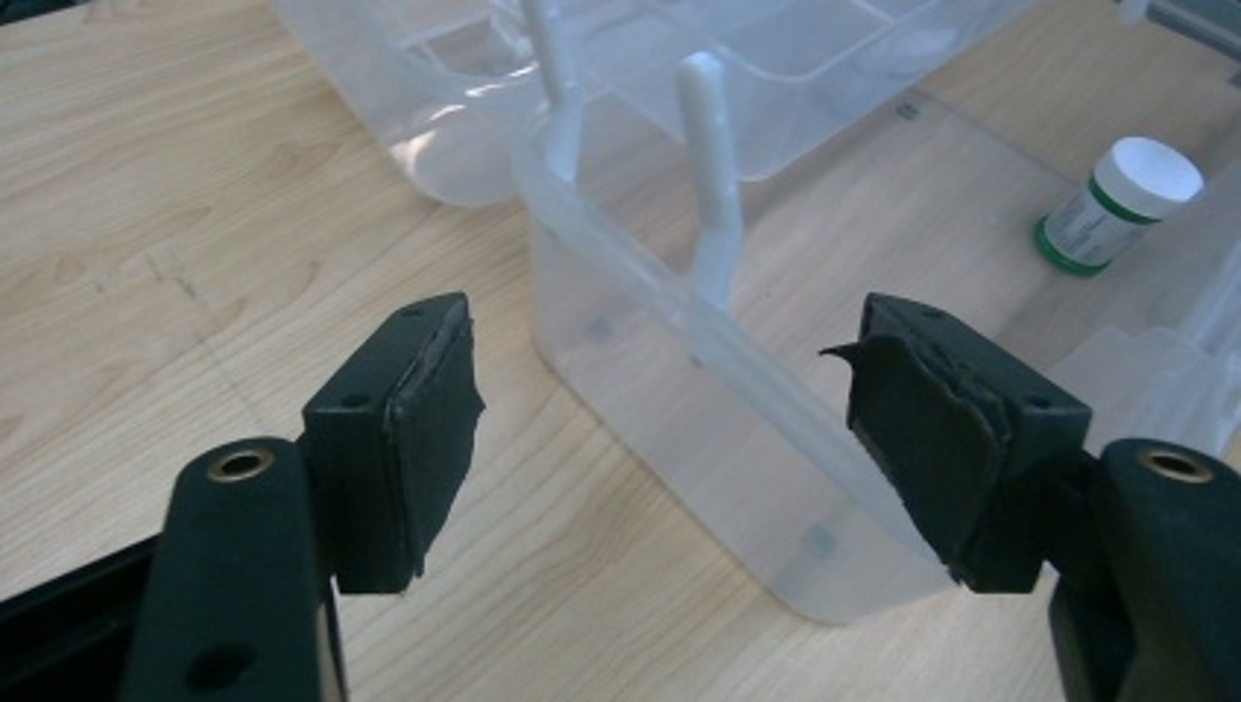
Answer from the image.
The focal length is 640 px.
What's the small white bottle's width? Say it as you would aloud. Answer: thirty-three millimetres
